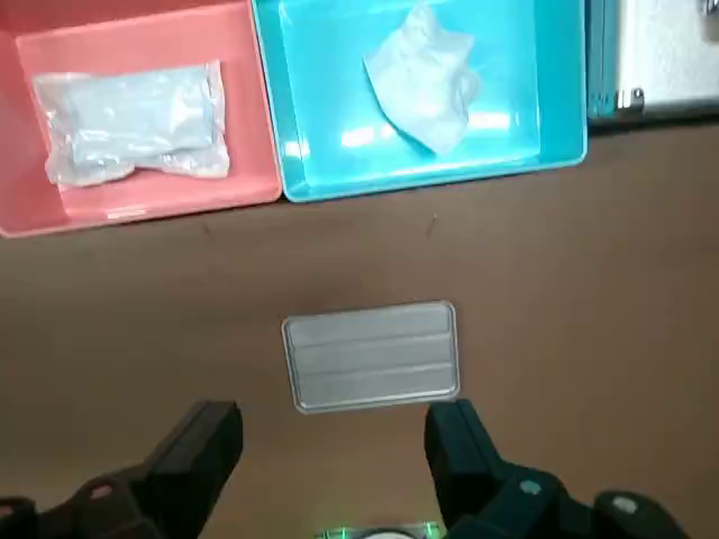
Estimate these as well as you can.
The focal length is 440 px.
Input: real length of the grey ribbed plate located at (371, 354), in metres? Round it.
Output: about 0.24 m
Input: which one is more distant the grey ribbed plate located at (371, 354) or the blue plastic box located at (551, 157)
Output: the grey ribbed plate
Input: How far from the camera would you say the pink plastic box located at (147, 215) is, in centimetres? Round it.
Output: about 49 cm
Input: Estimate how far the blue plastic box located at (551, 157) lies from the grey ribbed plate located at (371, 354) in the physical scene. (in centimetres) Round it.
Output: about 34 cm
